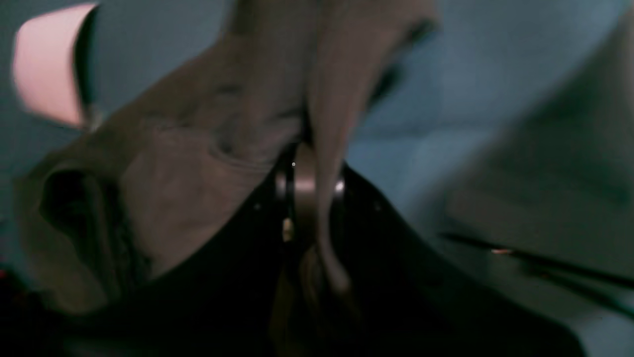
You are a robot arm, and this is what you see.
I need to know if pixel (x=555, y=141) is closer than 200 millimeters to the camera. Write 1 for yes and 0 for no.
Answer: 1
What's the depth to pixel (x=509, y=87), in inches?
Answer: 4.2 inches
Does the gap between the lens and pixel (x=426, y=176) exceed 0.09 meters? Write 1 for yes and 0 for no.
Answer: 1
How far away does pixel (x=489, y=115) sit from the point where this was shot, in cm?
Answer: 11.1 centimeters
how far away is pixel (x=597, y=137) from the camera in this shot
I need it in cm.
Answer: 9.8 centimeters
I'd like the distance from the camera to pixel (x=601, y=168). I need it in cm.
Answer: 9.8 centimeters
